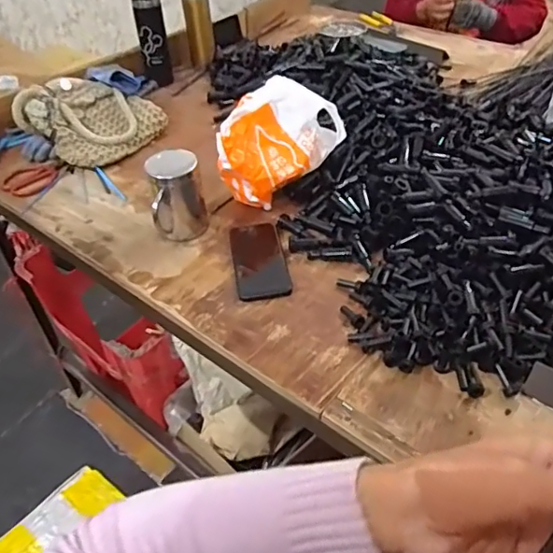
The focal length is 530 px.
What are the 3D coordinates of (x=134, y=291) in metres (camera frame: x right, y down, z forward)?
(-0.203, 0.022, 0.756)

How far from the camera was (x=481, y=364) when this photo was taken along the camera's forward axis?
0.62 metres

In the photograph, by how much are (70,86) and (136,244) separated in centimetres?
43.5

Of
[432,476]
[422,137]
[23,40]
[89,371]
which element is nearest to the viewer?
[432,476]

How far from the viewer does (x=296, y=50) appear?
1164mm

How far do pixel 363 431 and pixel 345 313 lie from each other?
171 millimetres

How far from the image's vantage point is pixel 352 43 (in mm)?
1134

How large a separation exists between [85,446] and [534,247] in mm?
1187

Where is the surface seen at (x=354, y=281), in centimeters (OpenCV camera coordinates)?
(10.7, 0.7, 72.6)

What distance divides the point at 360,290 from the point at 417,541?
446 mm

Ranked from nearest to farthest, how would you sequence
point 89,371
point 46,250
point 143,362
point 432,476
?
1. point 432,476
2. point 143,362
3. point 46,250
4. point 89,371

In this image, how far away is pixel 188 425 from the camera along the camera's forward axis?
1.19 meters

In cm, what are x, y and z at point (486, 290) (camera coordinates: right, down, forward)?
(26.4, 1.7, 66.7)

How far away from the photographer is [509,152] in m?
0.86

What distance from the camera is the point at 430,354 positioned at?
2.052ft

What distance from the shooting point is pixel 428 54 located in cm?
126.8

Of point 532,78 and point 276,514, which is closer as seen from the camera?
point 276,514

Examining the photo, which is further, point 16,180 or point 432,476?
point 16,180

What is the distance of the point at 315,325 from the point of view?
686 millimetres

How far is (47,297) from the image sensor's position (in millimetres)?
1093

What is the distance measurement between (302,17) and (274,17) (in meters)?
0.10

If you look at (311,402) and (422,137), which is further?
(422,137)

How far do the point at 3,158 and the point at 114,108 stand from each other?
23.4cm
